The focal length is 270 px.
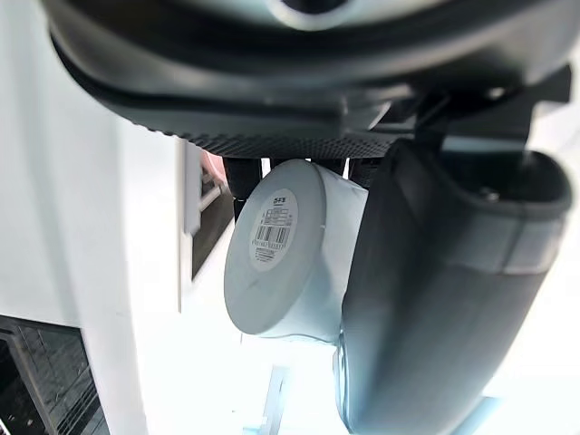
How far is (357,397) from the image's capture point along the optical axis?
0.067 meters

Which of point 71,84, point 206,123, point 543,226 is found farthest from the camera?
point 71,84

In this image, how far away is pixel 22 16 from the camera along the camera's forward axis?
0.106 m

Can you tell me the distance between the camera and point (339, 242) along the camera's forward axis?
83 millimetres

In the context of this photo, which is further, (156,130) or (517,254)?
(156,130)

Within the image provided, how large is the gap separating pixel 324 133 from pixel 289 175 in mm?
44

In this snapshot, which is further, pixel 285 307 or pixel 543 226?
pixel 285 307

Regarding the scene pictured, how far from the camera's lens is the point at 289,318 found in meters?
0.081

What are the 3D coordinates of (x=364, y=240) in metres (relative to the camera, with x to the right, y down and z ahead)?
(0.014, 0.002, 0.062)

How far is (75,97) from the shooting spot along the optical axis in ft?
0.395

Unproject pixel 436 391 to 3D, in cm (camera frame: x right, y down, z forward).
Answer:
(2.7, 3.3, 5.6)

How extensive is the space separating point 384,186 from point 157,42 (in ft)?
0.151

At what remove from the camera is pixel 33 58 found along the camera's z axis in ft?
0.360

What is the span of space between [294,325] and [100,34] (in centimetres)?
7.8

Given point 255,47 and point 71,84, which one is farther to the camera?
point 71,84

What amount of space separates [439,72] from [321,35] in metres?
0.020

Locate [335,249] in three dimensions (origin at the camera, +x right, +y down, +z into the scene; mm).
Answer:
(10, 5, 83)

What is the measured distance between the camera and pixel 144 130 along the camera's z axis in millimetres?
168

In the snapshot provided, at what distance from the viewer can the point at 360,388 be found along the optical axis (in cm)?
6.5

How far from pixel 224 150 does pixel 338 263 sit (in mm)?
55

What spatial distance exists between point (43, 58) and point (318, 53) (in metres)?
0.137

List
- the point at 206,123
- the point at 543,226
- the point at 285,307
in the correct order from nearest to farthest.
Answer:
the point at 543,226
the point at 206,123
the point at 285,307

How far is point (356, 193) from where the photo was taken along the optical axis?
0.094m
